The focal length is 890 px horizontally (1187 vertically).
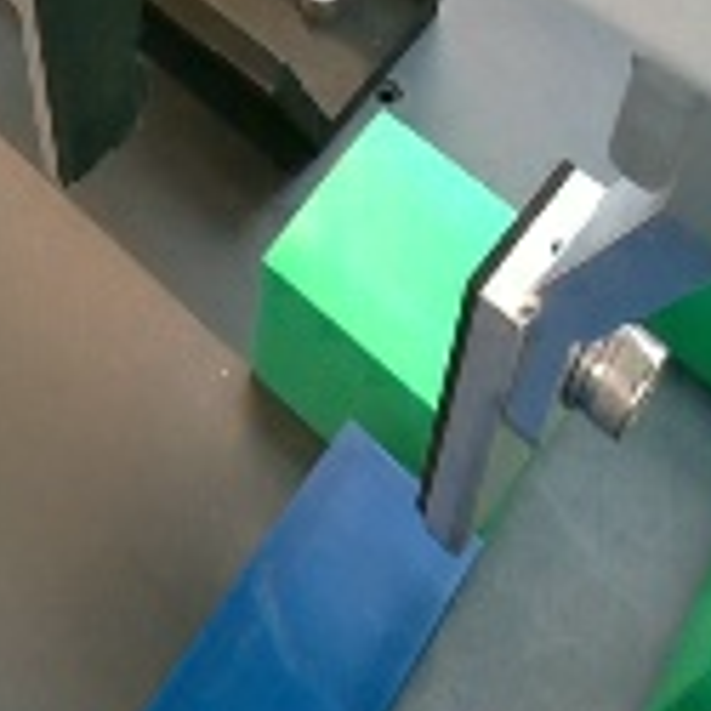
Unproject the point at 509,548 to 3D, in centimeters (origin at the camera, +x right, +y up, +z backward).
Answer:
(3.3, -3.2, -19.9)

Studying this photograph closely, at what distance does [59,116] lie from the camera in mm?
162

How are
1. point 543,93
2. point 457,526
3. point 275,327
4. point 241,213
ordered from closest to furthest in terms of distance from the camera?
point 457,526
point 275,327
point 241,213
point 543,93

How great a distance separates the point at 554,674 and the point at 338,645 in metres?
0.060

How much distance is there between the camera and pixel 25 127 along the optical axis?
0.229 metres

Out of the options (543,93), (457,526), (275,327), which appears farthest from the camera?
(543,93)

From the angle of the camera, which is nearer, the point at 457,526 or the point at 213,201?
the point at 457,526

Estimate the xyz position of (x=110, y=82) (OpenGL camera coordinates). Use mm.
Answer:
(-47, 39, -168)

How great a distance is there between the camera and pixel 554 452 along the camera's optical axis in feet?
0.696

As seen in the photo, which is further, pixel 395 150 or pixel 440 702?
pixel 395 150

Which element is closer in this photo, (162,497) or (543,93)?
(162,497)

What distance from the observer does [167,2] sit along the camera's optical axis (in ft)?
0.681

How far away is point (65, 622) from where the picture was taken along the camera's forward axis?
17.1cm

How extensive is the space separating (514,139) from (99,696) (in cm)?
16.0

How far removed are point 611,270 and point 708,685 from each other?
8.5 cm

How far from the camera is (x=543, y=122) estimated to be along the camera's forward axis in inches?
10.32

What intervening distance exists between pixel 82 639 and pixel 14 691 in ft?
0.051

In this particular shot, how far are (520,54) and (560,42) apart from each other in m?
0.013

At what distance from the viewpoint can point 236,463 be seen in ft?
0.641

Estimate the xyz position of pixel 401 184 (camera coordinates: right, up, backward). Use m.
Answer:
(0.009, 0.027, -0.199)

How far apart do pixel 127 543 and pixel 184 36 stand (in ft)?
0.397

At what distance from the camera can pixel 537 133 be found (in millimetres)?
260

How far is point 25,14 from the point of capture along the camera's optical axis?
0.149 metres
